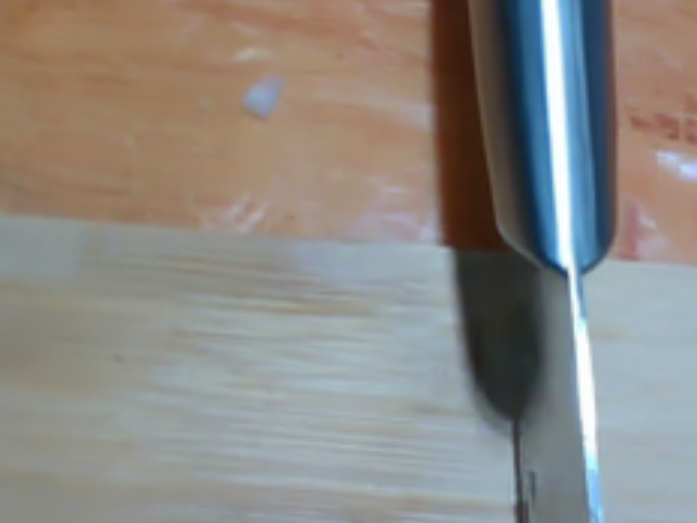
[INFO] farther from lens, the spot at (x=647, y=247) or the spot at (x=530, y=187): the spot at (x=647, y=247)
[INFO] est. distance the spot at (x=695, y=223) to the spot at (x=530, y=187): 118 millimeters
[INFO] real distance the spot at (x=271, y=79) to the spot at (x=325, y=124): 17 millimeters
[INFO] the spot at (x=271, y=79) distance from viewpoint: 319 millimeters
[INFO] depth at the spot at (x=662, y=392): 277 millimeters
